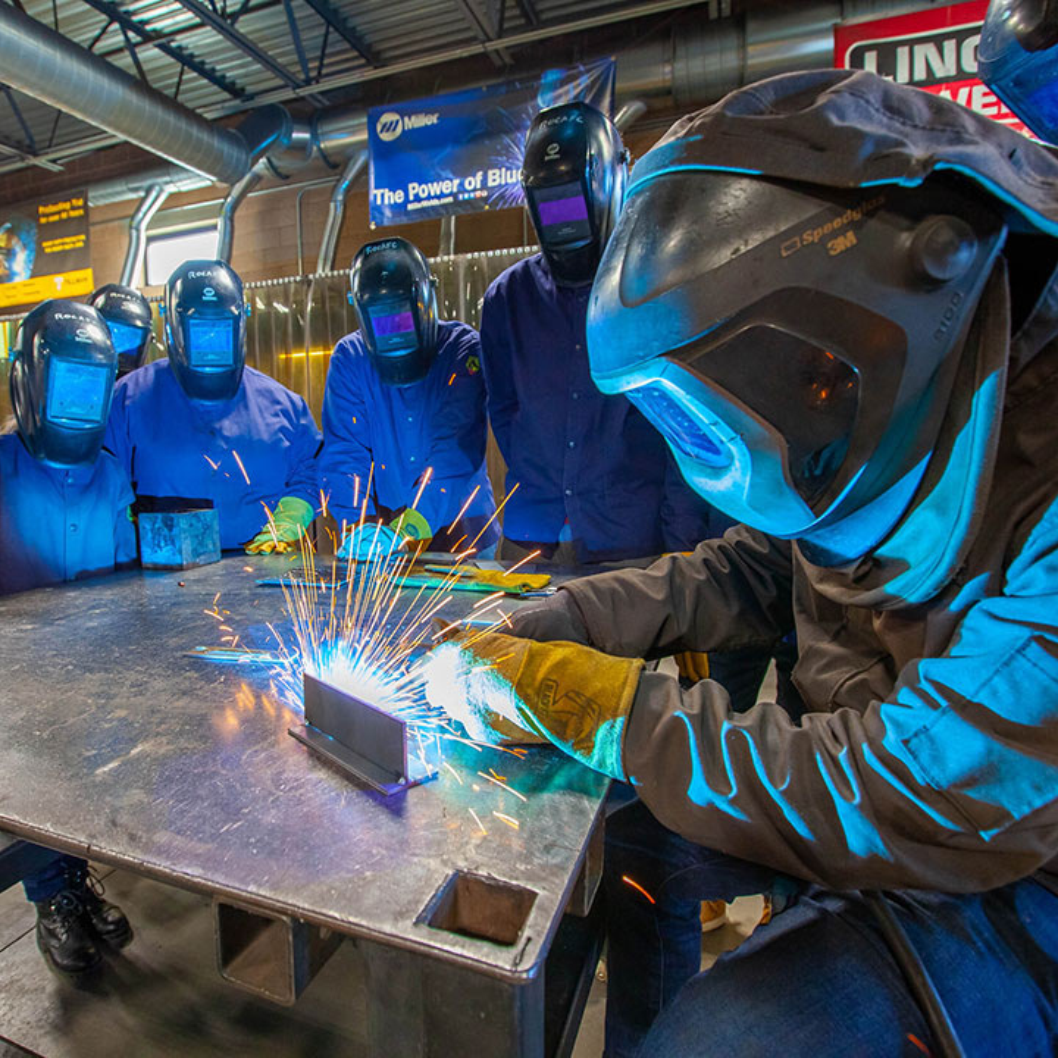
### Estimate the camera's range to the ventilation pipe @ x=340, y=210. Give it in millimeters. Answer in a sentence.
The ventilation pipe @ x=340, y=210 lies at roughly 4757 mm from the camera.

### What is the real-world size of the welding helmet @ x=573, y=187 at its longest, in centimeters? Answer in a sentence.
The estimate for the length of the welding helmet @ x=573, y=187 is 32.0 cm.

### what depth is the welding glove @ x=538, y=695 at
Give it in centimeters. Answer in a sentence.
From the viewpoint of this photo, the welding glove @ x=538, y=695 is 79.4 cm away.

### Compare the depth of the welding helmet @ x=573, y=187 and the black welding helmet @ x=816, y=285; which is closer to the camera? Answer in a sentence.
In this photo, of the welding helmet @ x=573, y=187 and the black welding helmet @ x=816, y=285, the one closer to the camera is the black welding helmet.

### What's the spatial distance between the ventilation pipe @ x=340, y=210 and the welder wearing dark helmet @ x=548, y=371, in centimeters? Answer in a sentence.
A string stretched from the ventilation pipe @ x=340, y=210 to the welder wearing dark helmet @ x=548, y=371 would measure 346.8 cm.

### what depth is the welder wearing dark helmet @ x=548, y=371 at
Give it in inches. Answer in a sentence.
Looking through the camera, the welder wearing dark helmet @ x=548, y=371 is about 66.4 in away.

